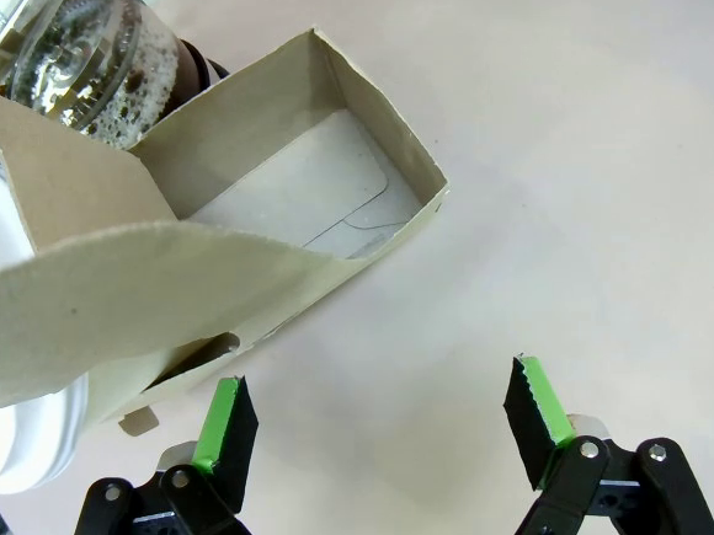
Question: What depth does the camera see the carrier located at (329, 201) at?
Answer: 246 mm

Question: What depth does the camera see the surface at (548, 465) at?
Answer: 97 mm

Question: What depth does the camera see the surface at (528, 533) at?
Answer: 67 mm

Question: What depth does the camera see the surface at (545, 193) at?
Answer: 231 mm

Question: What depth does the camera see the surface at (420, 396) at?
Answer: 233 mm

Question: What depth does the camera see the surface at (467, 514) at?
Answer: 224 mm

